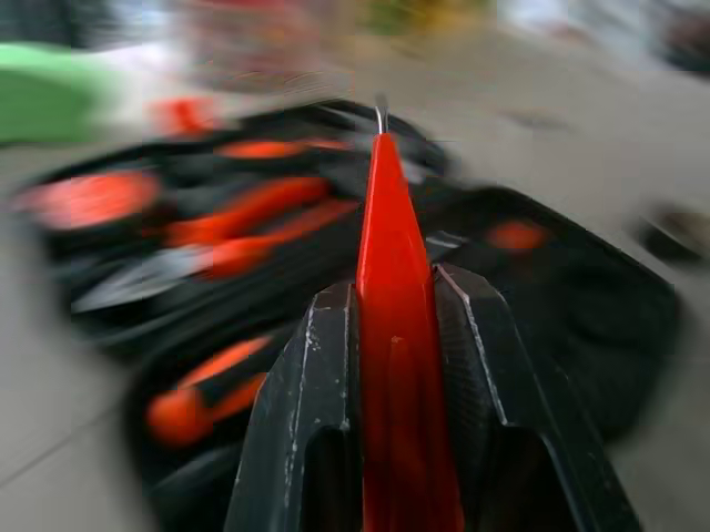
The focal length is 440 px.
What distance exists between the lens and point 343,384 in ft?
0.201

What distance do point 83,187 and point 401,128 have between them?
210mm

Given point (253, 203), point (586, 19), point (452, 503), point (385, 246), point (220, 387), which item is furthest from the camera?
point (586, 19)

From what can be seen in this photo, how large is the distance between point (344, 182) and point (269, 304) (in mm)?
103

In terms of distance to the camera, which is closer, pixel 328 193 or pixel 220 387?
pixel 220 387

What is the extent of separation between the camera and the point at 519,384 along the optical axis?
5.9cm

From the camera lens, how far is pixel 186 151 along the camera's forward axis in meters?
0.275

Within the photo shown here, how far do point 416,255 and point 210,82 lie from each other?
380 millimetres

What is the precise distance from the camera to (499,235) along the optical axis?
0.251m

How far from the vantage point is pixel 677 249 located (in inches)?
11.27

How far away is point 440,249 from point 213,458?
5.86 inches

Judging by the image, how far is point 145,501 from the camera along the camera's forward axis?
0.139 meters

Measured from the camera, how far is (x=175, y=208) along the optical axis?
0.232m

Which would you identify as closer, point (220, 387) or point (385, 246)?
point (385, 246)

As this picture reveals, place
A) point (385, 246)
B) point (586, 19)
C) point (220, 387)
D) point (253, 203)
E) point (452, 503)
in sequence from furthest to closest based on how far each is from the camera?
1. point (586, 19)
2. point (253, 203)
3. point (220, 387)
4. point (385, 246)
5. point (452, 503)

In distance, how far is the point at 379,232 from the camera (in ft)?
0.321

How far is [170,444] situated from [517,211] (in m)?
0.221

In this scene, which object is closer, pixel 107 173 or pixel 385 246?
pixel 385 246

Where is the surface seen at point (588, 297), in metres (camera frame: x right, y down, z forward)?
(0.119, 0.016, 0.222)

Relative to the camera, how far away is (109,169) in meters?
0.254

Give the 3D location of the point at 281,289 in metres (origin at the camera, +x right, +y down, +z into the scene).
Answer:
(-0.033, 0.010, 0.195)

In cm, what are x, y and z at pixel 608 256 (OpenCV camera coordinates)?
(13.9, -0.6, 24.0)

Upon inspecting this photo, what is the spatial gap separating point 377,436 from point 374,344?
0.052 feet
